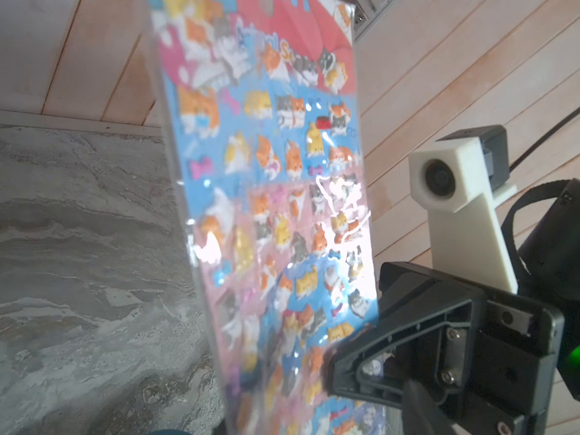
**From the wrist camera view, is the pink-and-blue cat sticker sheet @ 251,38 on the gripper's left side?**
Yes

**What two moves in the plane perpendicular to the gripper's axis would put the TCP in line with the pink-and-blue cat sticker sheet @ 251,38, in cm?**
left 2.3 / up 9.4

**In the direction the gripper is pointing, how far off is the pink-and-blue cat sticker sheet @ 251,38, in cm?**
3.8

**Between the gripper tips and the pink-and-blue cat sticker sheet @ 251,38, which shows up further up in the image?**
The pink-and-blue cat sticker sheet @ 251,38

